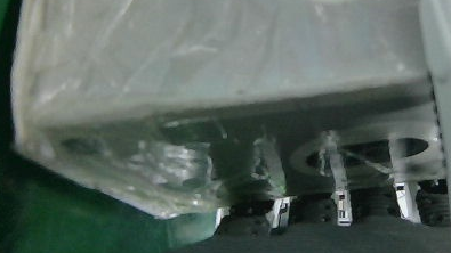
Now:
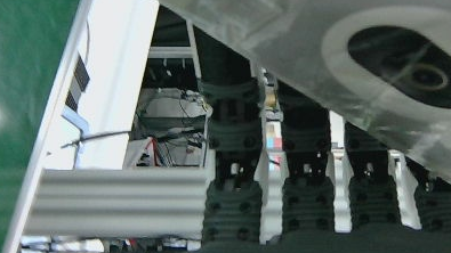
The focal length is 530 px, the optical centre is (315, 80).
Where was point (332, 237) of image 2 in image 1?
on the gripper
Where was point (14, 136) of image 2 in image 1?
hidden
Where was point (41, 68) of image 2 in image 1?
out of view
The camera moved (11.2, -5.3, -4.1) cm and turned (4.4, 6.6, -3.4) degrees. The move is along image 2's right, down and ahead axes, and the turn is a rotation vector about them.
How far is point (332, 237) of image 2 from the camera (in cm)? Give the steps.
Same point in image 1: it moves with the camera, so can't triangulate
Estimated depth ≈ 9.4 cm
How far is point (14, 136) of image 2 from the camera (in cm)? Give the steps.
Same point in image 1: hidden, so can't triangulate
Estimated depth ≈ 35.3 cm
